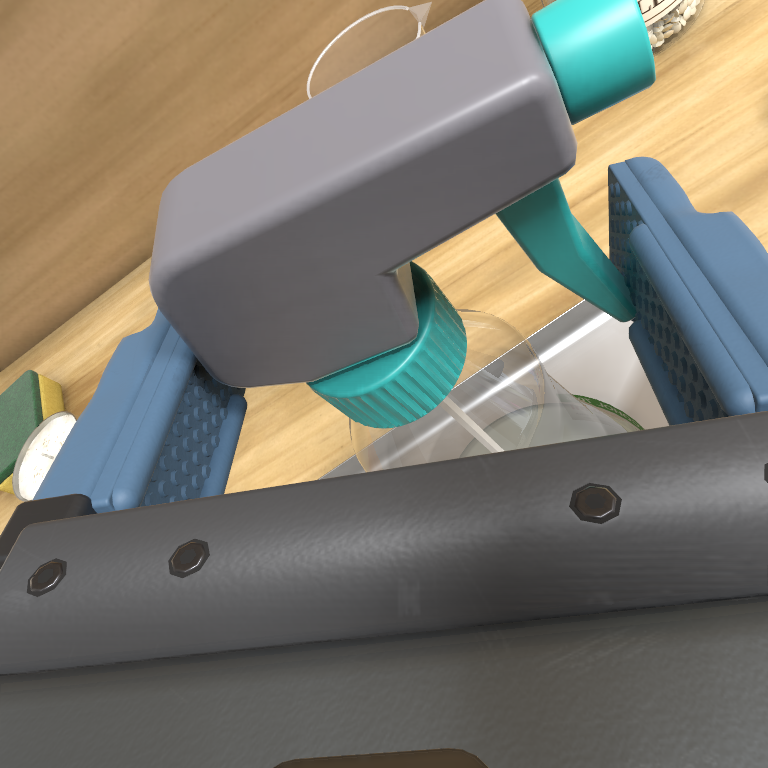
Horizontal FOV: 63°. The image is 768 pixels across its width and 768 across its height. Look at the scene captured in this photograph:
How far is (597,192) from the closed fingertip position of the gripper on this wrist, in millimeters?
262

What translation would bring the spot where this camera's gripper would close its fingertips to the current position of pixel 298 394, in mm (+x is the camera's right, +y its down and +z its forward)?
(-65, 36, 268)

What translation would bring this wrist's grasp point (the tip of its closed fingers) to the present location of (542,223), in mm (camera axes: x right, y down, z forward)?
(20, 2, -45)

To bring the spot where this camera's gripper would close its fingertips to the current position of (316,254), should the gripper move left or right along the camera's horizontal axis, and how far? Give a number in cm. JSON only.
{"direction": "left", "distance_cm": 1.8}

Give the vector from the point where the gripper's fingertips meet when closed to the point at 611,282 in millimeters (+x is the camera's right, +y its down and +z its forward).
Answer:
(37, 9, -28)

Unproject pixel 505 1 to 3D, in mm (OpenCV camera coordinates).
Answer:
(17, -54, 87)

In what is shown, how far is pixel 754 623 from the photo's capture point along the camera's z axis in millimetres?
48

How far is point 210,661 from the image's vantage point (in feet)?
0.190

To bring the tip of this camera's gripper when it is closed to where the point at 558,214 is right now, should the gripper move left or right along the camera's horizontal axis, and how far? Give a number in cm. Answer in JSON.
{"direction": "right", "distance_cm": 2.2}

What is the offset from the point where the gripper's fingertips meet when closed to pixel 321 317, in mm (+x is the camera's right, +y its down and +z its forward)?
(-19, 17, -39)

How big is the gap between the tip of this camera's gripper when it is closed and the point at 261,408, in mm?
299

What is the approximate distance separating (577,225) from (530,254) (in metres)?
0.014

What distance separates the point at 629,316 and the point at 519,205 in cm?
4.4

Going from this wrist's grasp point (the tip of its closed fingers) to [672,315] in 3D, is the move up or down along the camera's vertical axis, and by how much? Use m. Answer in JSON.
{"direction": "down", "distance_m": 0.019}

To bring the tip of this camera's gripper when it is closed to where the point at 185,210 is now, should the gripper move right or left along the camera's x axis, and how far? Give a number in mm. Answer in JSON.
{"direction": "left", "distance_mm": 40}

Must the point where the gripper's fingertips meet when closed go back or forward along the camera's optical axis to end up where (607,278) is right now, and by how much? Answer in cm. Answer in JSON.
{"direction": "back", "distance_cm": 3.0}

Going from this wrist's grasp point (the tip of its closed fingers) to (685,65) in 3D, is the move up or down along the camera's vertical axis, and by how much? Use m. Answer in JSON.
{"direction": "up", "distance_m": 0.164}

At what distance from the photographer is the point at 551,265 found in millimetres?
115

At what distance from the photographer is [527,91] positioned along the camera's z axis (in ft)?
0.258
